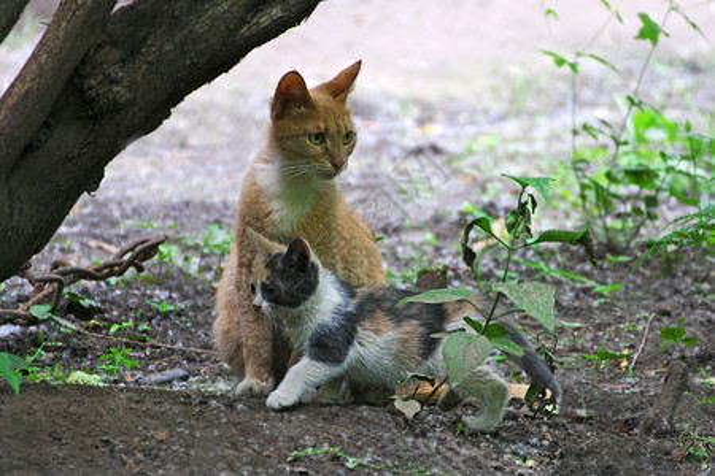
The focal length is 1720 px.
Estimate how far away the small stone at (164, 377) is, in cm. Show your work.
Endpoints: (139, 381), (188, 373)
True size ≈ 22.7 cm
Apparent size = √((188 - 139)² + (381 - 373)²) = 50 px
Depth = focal length · true size / apparent size = 1720 · 22.7 / 50 = 780.9 cm
